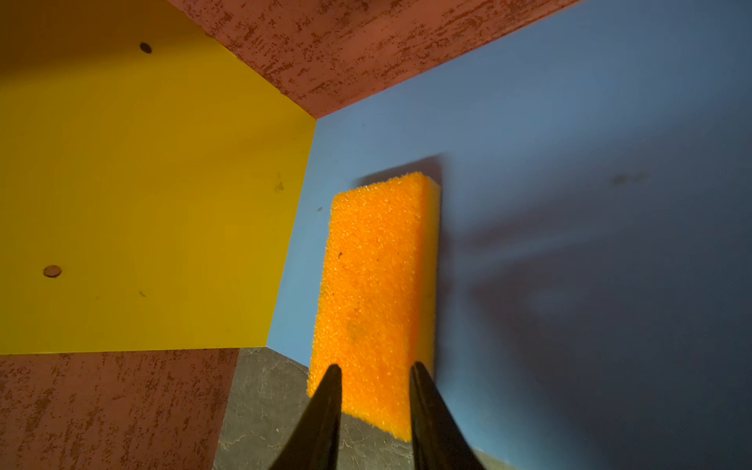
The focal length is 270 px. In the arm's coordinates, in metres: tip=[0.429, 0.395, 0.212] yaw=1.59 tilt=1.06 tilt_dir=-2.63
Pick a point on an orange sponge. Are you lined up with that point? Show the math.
Orange sponge: pixel (377, 299)
Spot straight below the gripper: (434, 370)
Offset right in the picture ≈ -0.017 m
Offset up in the picture ≈ 0.031 m
Picture right, in the arm's axes = (cos(yaw), sin(yaw)) = (cos(1.59), sin(1.59)) = (-0.019, 1.000)
Picture up, in the arm's axes = (-sin(yaw), cos(yaw)) = (-1.000, -0.019)
Move = offset right × picture right + offset up × picture up = -0.017 × (-0.019, 1.000) + 0.031 × (-1.000, -0.019) = (-0.031, -0.018) m
Goal = tip + move = (0.429, 0.395) + (-0.031, -0.018) = (0.398, 0.377) m
Length of the move = √((-0.031)² + (-0.018)²) = 0.036 m
Lined up (within 0.02 m)? 0.036 ≥ 0.02, so no
